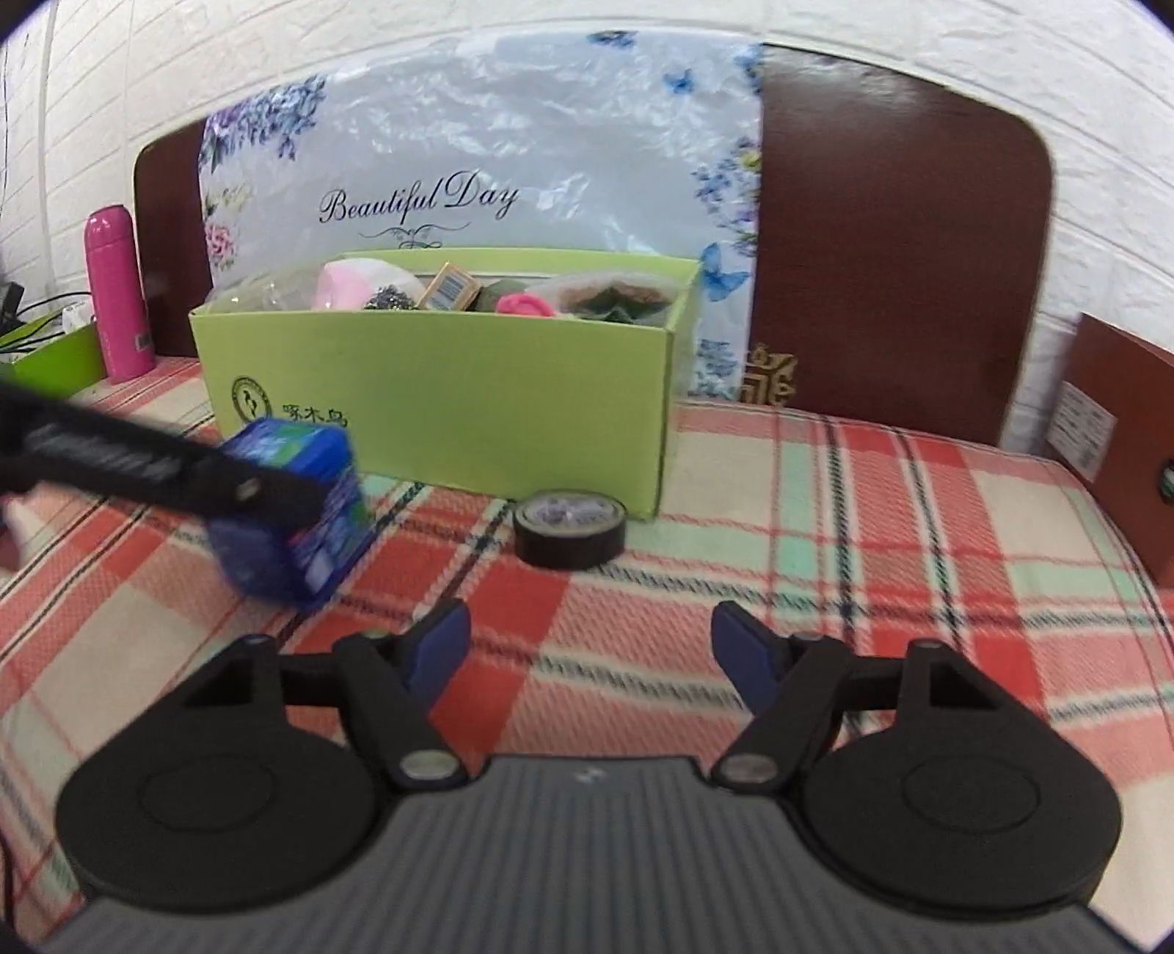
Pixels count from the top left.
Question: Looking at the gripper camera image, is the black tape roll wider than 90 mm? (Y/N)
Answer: N.

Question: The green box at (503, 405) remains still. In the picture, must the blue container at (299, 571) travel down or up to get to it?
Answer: Up.

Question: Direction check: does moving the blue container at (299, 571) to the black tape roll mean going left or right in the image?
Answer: Right.

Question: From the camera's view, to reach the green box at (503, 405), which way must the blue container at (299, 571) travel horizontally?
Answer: Right.

